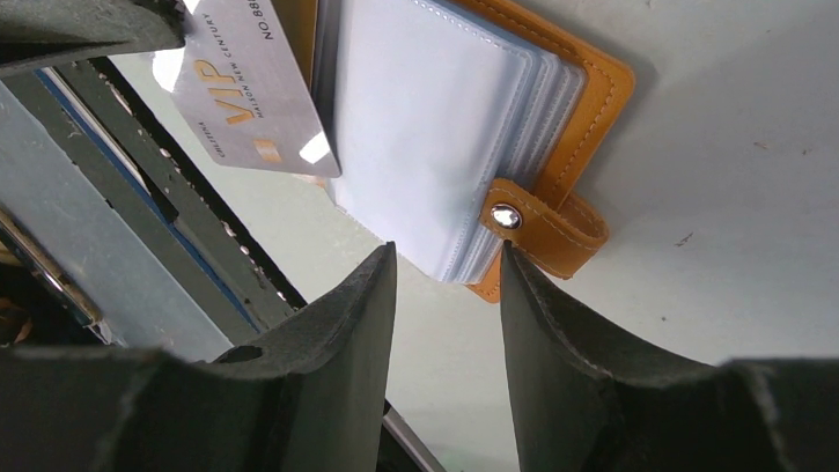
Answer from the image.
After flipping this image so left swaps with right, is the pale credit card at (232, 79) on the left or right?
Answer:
right
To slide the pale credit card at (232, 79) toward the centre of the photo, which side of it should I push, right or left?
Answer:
left
